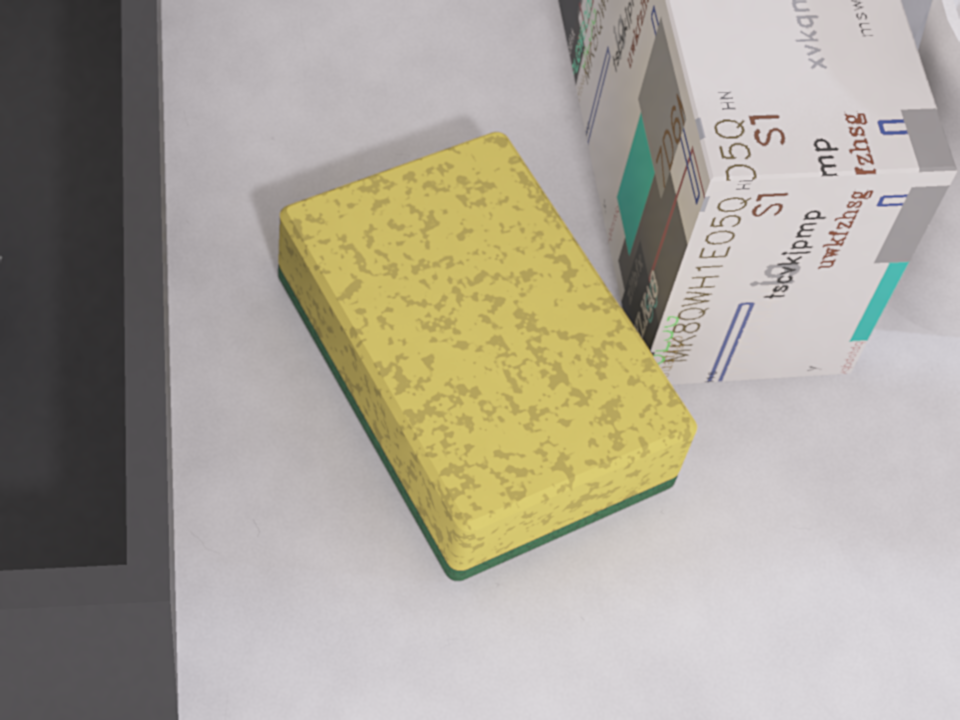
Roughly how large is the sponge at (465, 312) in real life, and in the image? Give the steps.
Physical size: about 11.3 cm
Opposite edges: (385, 170), (585, 525)
Size in pixels = sqrt((585 - 385)^2 + (525 - 170)^2) = 407 px
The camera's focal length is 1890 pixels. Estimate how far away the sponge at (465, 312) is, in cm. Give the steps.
Distance = focal length * physical size / size in pixels = 1890 * 11.3 / 407 = 52.5 cm
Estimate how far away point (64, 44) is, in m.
0.58
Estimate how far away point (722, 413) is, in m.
0.54
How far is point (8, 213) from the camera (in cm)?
54.1
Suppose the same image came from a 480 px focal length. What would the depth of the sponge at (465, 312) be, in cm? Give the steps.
Distance = focal length * physical size / size in pixels = 480 * 11.3 / 407 = 13.3 cm
